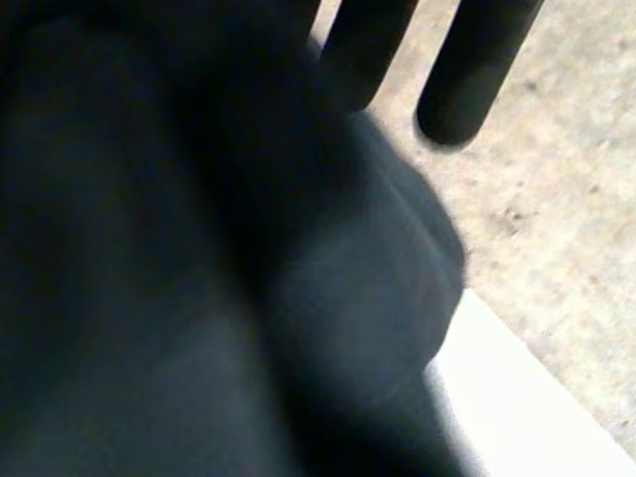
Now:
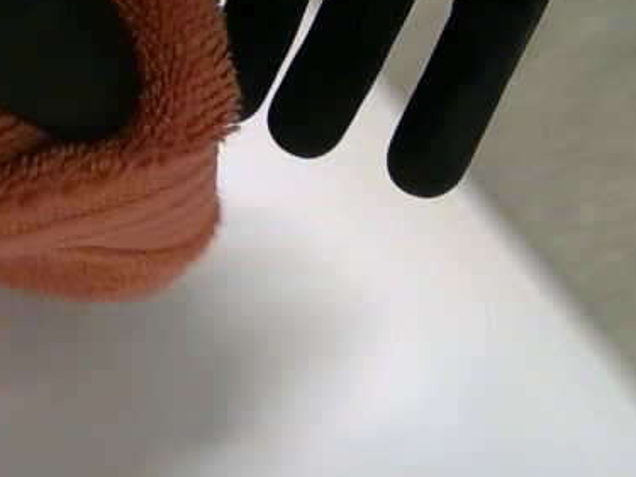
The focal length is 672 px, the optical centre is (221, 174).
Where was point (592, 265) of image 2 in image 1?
[456, 229]
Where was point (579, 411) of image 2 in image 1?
[474, 326]
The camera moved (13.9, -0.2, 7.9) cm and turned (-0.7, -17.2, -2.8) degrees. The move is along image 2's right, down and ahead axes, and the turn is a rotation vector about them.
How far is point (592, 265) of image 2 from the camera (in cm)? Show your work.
Match in image 1: (456, 229)
Lens distortion: small
Corrected for the turn = (456, 229) rotated by (0.7, 17.2, 2.8) degrees = (714, 248)
Parallax in x = 714 − 592 = 122 px
Pixels from centre = 714 − 221 = 493 px
Depth = (focal length × move right − pixels from centre × move ahead) ÷ parallax = (672 × 13.9 − 493 × 7.9) ÷ 122 = (9340.8 − 3894.7) ÷ 122 = 5446.1 ÷ 122 = 44.6 cm
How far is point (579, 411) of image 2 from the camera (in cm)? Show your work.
Match in image 1: (474, 326)
Lens distortion: small
Corrected for the turn = (474, 326) rotated by (0.7, 17.2, 2.8) degrees = (732, 364)
Parallax in x = 732 − 579 = 153 px
Pixels from centre = 732 − 221 = 511 px
Depth = (focal length × move right − pixels from centre × move ahead) ÷ parallax = (672 × 13.9 − 511 × 7.9) ÷ 153 = (9340.8 − 4036.9) ÷ 153 = 5303.9 ÷ 153 = 34.7 cm
